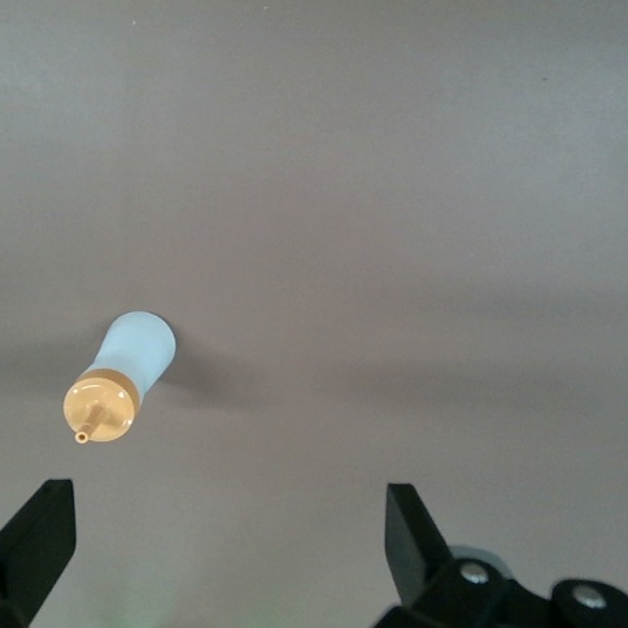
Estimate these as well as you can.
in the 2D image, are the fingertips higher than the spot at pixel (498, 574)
Yes

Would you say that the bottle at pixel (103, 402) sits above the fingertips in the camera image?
Yes

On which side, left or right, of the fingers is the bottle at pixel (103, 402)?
Left

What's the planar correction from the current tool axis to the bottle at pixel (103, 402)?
10.8 cm left, 3.9 cm down

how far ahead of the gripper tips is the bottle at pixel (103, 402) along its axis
21.9 cm

